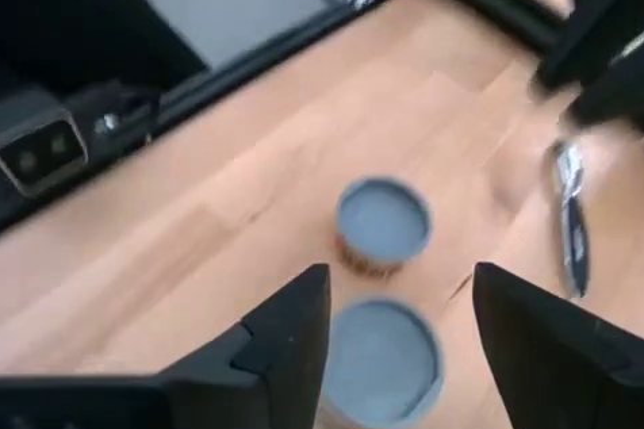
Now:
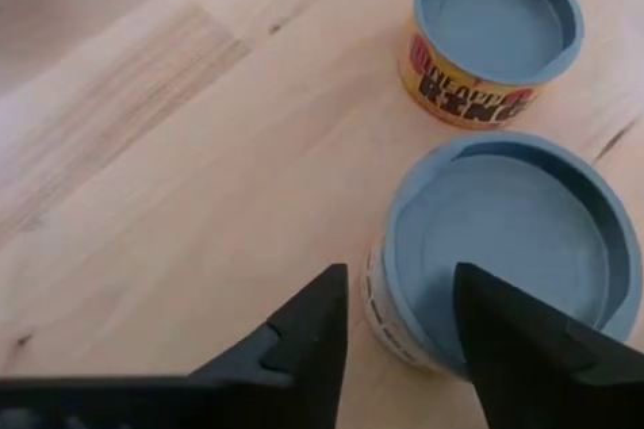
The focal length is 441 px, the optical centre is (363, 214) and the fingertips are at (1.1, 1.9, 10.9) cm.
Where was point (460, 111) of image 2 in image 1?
[366, 272]
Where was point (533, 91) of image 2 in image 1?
[405, 262]
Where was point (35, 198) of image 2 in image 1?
[103, 332]
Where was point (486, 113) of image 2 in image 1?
[380, 274]
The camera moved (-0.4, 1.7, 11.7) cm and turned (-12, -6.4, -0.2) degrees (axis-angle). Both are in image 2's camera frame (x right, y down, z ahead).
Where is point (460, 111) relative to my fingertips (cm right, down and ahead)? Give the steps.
In image 1: (366, 272)
Lens distortion: small
With the camera's turn undone = (366, 272) rotated by (12, 6.4, 0.2) degrees = (415, 179)
Parallax in y = 179 - 111 = 68 px
Pixels from centre = 179 - 214 = -35 px
Depth = (focal length * move down - pixels from centre * move ahead) / parallax = (441 * 1.7 - (-35) * 11.7) / 68 = (749.7 - (-409.5)) / 68 = 1159.2 / 68 = 17.0 cm
Right of the camera = (x - centre x) * depth / focal length = (460 - 363) * 17.0 / 441 = 3.7 cm
Down from the camera = (y - centre y) * depth / focal length = (111 - 214) * 17.0 / 441 = -4.0 cm
Offset = (right, down, depth) - fingertips = (3.7, -4.0, 17.0) - (1.1, 1.9, 10.9) = (2.6, -5.9, 6.1) cm
Between the fingers? no
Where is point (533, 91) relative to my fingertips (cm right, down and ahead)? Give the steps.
In image 1: (405, 262)
Lens distortion: small
With the camera's turn undone = (405, 262) rotated by (12, 6.4, 0.2) degrees = (456, 169)
Parallax in y = 169 - 91 = 78 px
Pixels from centre = 169 - 214 = -45 px
Depth = (focal length * move down - pixels from centre * move ahead) / parallax = (441 * 1.7 - (-45) * 11.7) / 78 = (749.7 - (-526.5)) / 78 = 1276.2 / 78 = 16.4 cm
Right of the camera = (x - centre x) * depth / focal length = (533 - 363) * 16.4 / 441 = 6.3 cm
Down from the camera = (y - centre y) * depth / focal length = (91 - 214) * 16.4 / 441 = -4.6 cm
Offset = (right, down, depth) - fingertips = (6.3, -4.6, 16.4) - (1.1, 1.9, 10.9) = (5.2, -6.5, 5.5) cm
Between the fingers? no
